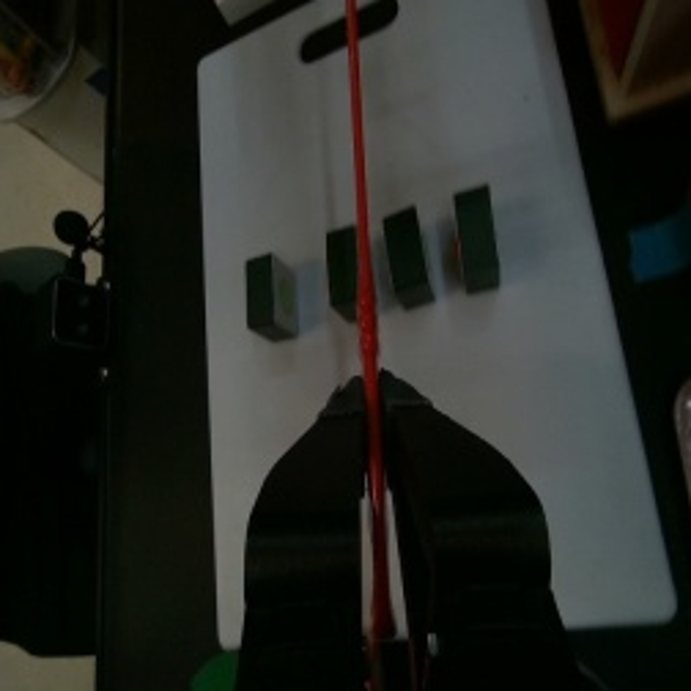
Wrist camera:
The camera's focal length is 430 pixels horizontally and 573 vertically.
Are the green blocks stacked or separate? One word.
Separate
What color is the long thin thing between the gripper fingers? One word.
Red
How far does the board at <544, 407> lie from the point of view of this shot (cm)? Leave out the unit.
25.3
What distance separates the board at <544, 407> from the point at <390, 401> (cm)? Leave out the unit.
17.7
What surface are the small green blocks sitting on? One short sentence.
They are on a white cutting board with a handle slot.
